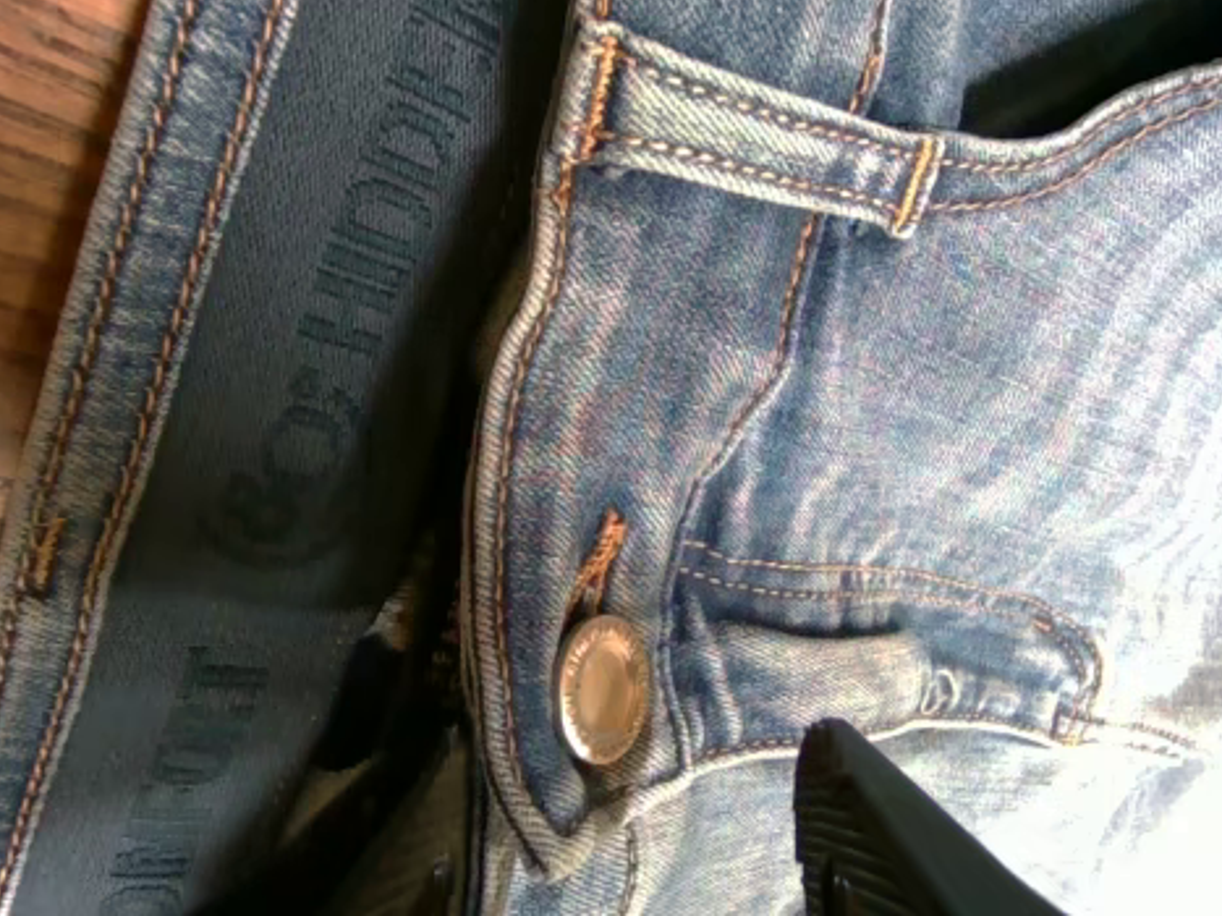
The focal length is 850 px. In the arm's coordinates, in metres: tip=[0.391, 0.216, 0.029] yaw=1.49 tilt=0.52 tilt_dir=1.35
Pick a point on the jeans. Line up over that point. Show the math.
Jeans: pixel (985, 365)
Where the gripper would land: (542, 610)
Offset right in the image ≈ 0.089 m
Offset up in the image ≈ 0.015 m
Image right, in the arm's axes = (cos(yaw), sin(yaw)) = (cos(1.49), sin(1.49)) = (0.081, 0.997)
Image up, in the arm's axes = (-sin(yaw), cos(yaw)) = (-0.997, 0.081)
Move = offset right × image right + offset up × image up = 0.089 × (0.081, 0.997) + 0.015 × (-0.997, 0.081) = (-0.008, 0.090) m
Target = tip + move = (0.391, 0.216) + (-0.008, 0.090) = (0.383, 0.306) m
Distance to move = √((-0.008)² + 0.090²) = 0.090 m
Lined up before moving (within 0.02 m)? 0.090 ≥ 0.02, so no
